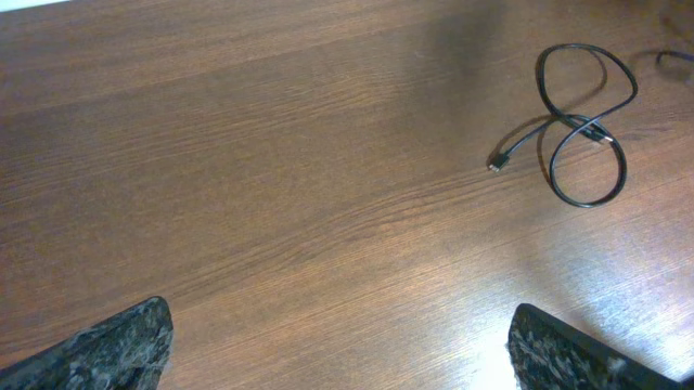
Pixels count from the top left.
camera to the spot at (299, 86) distance pls
A rough figure will do.
47 cm, roughly.
Which object, the spot at (242, 90) or the spot at (657, 39), has more distance to the camera?
The spot at (657, 39) is the farther one.
What's the range from the camera to the spot at (363, 113)? A rough figure will do.
Approximately 48 cm.
